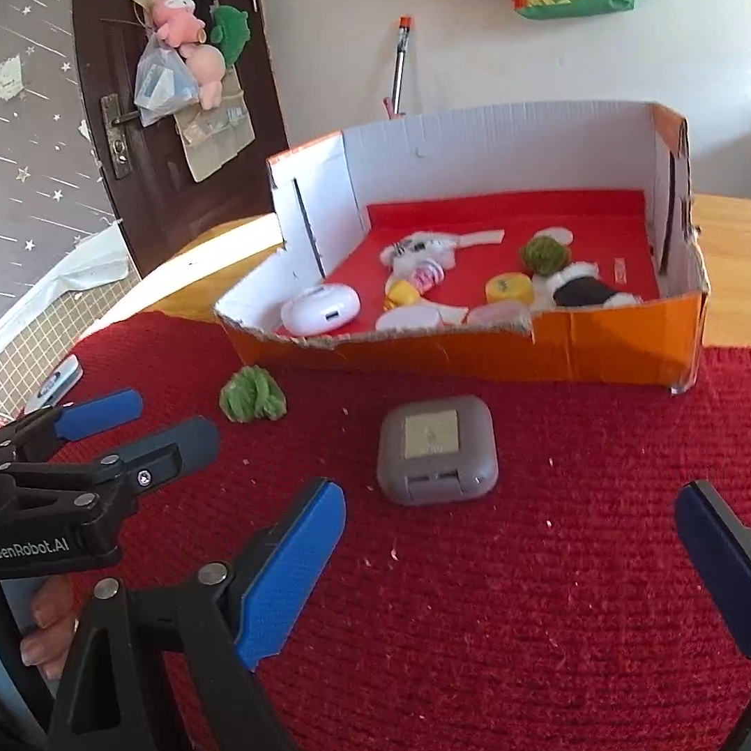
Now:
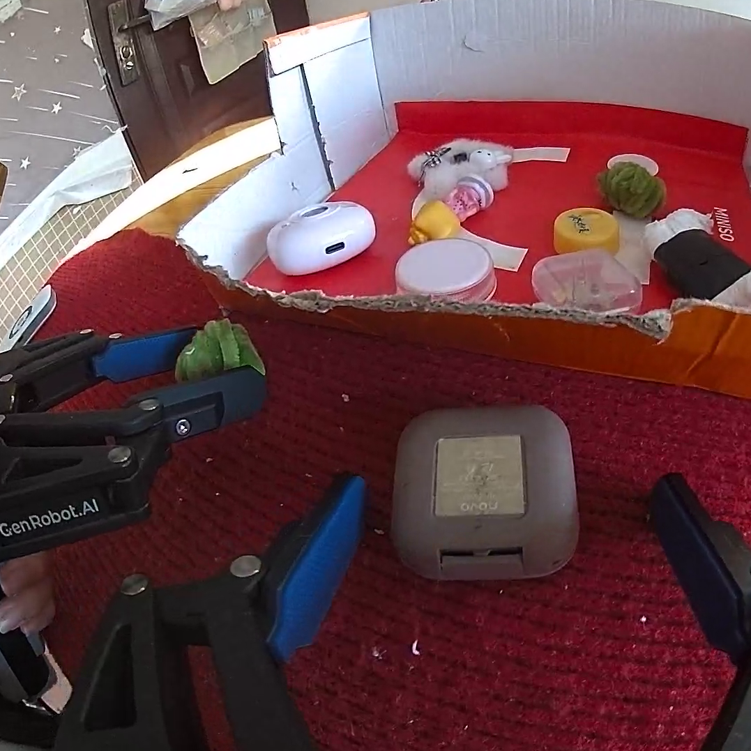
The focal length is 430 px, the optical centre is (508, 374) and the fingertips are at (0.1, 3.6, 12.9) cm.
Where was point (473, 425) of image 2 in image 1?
[427, 408]
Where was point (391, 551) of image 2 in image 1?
[377, 497]
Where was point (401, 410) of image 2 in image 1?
[383, 414]
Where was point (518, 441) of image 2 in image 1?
[455, 413]
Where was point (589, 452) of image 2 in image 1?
[507, 426]
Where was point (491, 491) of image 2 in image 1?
[438, 440]
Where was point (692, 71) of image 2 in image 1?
[594, 152]
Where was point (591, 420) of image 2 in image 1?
[509, 408]
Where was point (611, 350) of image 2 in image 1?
[510, 355]
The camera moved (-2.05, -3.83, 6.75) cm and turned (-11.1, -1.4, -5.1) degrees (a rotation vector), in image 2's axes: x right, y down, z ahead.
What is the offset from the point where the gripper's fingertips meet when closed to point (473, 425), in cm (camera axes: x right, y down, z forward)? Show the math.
Same point in image 1: (427, 408)
Lens distortion: small
Without the rotation = (427, 408) rotated by (11.1, 1.4, 5.1) degrees = (438, 318)
Disparity in y = 318 - 425 = -107 px
Pixels from centre = 318 - 374 = -56 px
Depth = (focal length * move down - pixels from centre * move ahead) / disparity = (430 * (-3.83) - (-56) * 6.75) / (-107) = (-1646.9 - (-378)) / (-107) = -1268.9 / (-107) = 11.9 cm
Right of the camera = (x - centre x) * depth / focal length = (473 - 508) * 11.9 / 430 = -1.0 cm
Down from the camera = (y - centre y) * depth / focal length = (425 - 374) * 11.9 / 430 = 1.4 cm
From the fingertips = (right, down, depth) - fingertips = (-1.0, 1.4, 11.9) - (0.1, 3.6, 12.9) = (-1.1, -2.2, -1.0) cm
Would the fingertips close on that exact spot? no
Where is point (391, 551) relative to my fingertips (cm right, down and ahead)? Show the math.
Same point in image 1: (377, 497)
Lens distortion: large, but it has little effect on this depth
Without the rotation = (377, 497) rotated by (11.1, 1.4, 5.1) degrees = (386, 399)
Disparity in y = 399 - 551 = -152 px
Pixels from centre = 399 - 374 = 25 px
Depth = (focal length * move down - pixels from centre * move ahead) / disparity = (430 * (-3.83) - 25 * 6.75) / (-152) = (-1646.9 - 168.75) / (-152) = -1815.65 / (-152) = 11.9 cm
Right of the camera: about -3.6 cm
Down from the camera: about 5.4 cm
From the fingertips = (right, down, depth) - fingertips = (-3.6, 5.4, 11.9) - (0.1, 3.6, 12.9) = (-3.7, 1.8, -1.0) cm
Would the fingertips close on that exact spot? maybe
